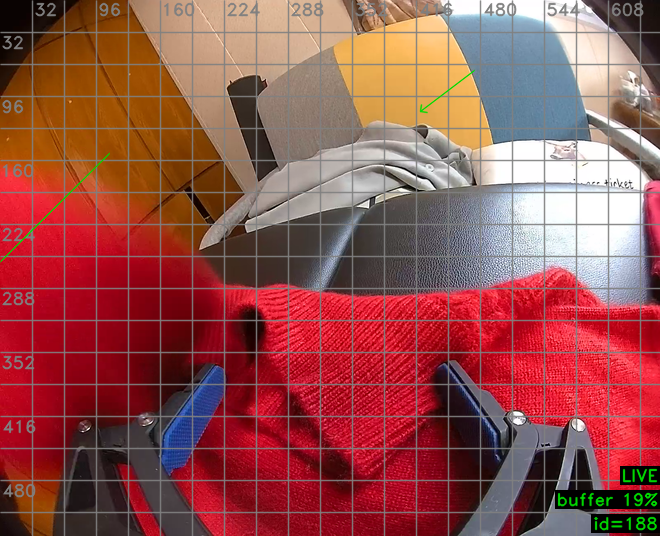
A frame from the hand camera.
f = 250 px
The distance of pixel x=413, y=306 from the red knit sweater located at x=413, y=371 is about 3.3 centimetres.
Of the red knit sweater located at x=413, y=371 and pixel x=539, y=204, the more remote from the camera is pixel x=539, y=204.
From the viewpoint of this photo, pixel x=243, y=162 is 122.1 centimetres away.
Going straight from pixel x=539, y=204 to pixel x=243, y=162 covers 139.2 centimetres.
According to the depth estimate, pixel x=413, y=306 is 12.2 centimetres from the camera.
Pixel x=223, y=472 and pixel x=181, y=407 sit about 5.3 centimetres from each other.
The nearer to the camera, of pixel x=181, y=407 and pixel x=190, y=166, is pixel x=181, y=407.
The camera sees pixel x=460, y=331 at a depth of 10.5 centimetres.
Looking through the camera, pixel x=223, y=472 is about 9.4 centimetres away.
